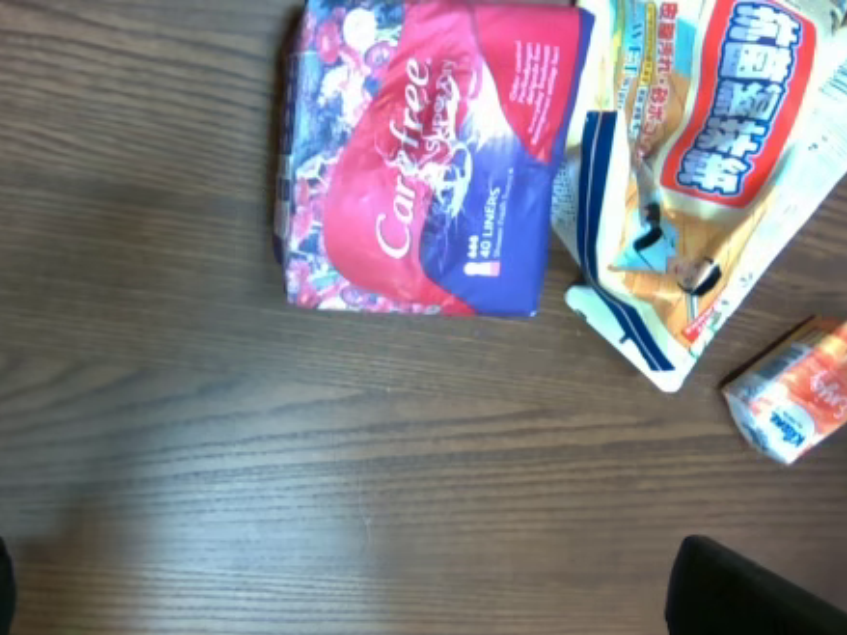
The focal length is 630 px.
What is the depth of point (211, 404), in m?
0.335
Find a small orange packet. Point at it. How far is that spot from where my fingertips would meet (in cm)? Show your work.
Where the fingertips would meet: at (324, 571), depth ≈ 9.5 cm
Small orange packet: at (811, 385), depth ≈ 35.1 cm
Forward = object depth - fingertip depth = 35.1 - 9.5 = 25.6 cm
Right of the fingertips ≈ 27.3 cm
Down from the fingertips ≈ -1.3 cm
Straight-line distance = √(forward² + right² + down²) = √(25.6² + 27.3² + (-1.3)²) = 37.4 cm
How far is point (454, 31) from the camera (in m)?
0.243
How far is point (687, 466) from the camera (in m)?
0.387
